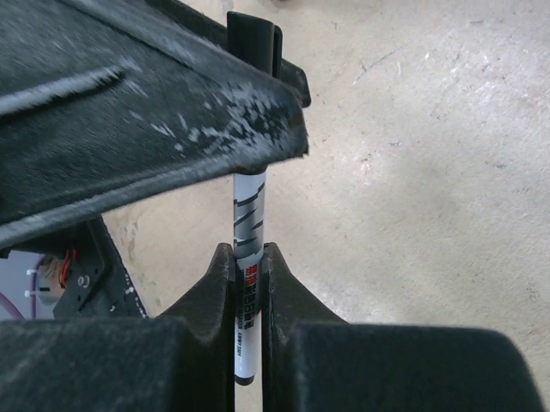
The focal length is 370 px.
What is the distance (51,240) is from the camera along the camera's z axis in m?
0.39

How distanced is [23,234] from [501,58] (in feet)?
0.75

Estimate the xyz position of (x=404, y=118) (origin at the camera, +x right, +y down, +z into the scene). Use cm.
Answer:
(7.6, -5.2, 22.6)

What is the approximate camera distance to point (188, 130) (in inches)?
2.65

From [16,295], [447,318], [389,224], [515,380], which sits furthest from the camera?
[16,295]

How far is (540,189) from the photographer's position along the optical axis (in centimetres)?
17.9

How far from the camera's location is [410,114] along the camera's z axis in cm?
22.4

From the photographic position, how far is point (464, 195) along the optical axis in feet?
0.65

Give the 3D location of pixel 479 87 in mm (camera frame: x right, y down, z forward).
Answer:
(109, -63, 204)

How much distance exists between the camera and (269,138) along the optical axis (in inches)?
2.67

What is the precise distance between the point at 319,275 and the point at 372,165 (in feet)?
0.25

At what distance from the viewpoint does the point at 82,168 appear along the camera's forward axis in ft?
0.23

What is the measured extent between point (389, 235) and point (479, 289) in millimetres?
52

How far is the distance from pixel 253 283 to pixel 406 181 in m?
0.13

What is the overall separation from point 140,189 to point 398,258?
17.0 centimetres

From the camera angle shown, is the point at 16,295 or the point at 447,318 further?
the point at 16,295

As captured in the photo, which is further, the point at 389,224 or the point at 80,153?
the point at 389,224

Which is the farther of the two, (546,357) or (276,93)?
(546,357)

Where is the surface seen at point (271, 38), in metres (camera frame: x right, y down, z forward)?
(-0.001, -0.040, 0.090)

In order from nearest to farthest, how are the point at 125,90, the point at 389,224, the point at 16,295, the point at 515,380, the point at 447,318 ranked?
the point at 515,380
the point at 125,90
the point at 447,318
the point at 389,224
the point at 16,295

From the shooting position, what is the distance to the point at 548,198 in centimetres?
17.6

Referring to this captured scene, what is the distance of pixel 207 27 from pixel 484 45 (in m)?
0.16

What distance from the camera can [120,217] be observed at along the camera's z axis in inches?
15.32
